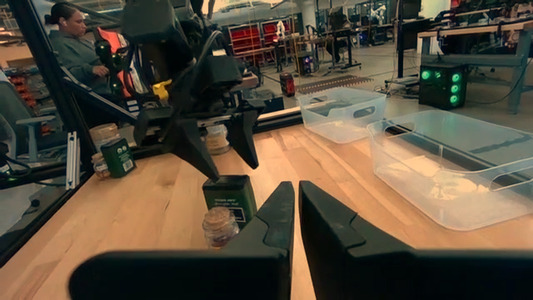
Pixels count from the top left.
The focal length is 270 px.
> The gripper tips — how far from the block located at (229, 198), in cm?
23 cm
